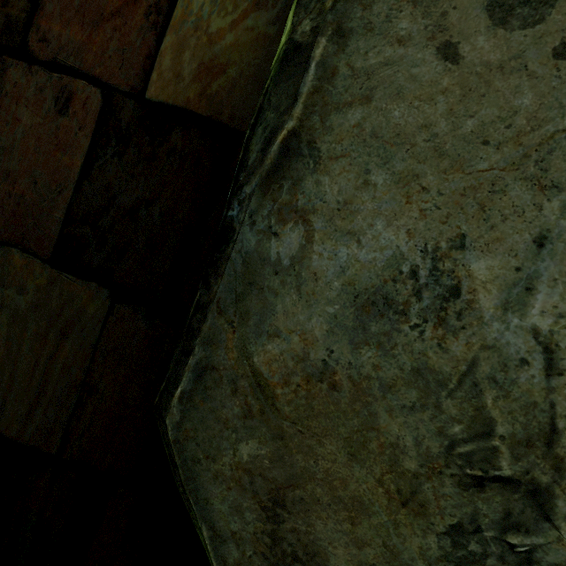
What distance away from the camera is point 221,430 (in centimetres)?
113

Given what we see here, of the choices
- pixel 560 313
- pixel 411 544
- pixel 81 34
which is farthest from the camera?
pixel 81 34

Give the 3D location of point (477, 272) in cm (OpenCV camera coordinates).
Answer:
(62, -3, 90)

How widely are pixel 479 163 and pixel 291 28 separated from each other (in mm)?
869

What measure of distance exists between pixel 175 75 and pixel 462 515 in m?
2.46

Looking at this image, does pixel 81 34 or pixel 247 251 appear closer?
pixel 247 251

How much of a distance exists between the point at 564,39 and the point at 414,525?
1.62 m

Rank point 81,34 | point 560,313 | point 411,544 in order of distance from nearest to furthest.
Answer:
1. point 560,313
2. point 411,544
3. point 81,34

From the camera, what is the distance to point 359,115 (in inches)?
39.4

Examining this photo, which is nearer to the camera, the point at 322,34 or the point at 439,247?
the point at 439,247

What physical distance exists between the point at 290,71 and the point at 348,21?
0.85 ft

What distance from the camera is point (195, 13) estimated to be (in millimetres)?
1659

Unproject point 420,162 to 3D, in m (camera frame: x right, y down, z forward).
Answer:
(0.46, -0.40, 0.94)

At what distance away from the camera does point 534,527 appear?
0.89 m

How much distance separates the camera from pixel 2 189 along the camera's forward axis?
178 centimetres

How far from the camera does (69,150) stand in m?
1.74

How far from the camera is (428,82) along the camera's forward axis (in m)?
0.95

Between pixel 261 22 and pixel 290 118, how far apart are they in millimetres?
1097

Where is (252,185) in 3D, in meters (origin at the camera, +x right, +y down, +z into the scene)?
(-0.12, -0.38, 1.11)

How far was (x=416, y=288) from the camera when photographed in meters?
0.94

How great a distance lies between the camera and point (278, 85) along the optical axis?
112 centimetres

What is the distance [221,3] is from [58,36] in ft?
3.32

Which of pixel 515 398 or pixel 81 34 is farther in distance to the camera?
pixel 81 34
